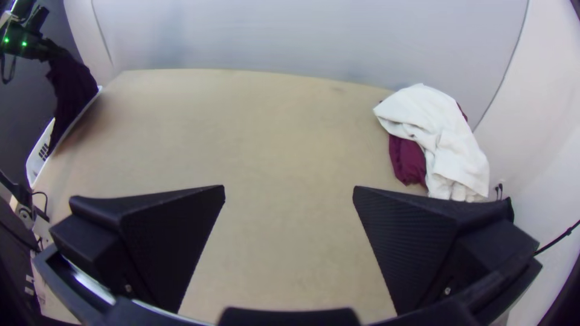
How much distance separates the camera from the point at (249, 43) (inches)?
roughly 24.5 inches
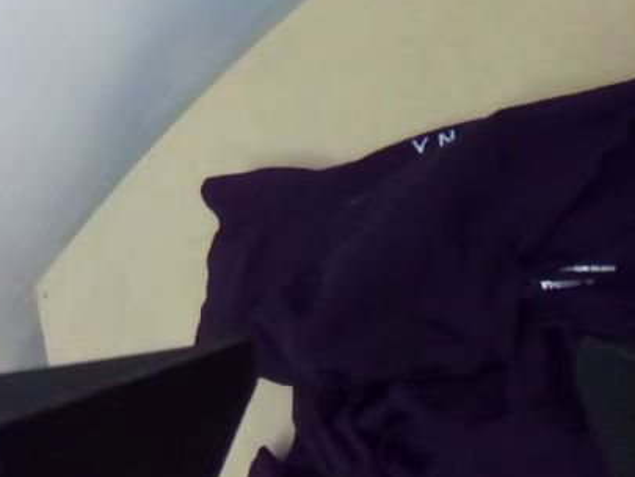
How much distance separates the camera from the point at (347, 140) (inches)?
roughly 15.5 inches
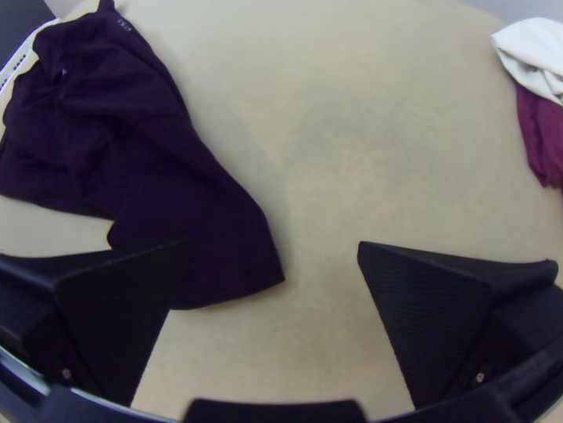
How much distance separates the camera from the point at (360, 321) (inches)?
roughly 6.0 inches
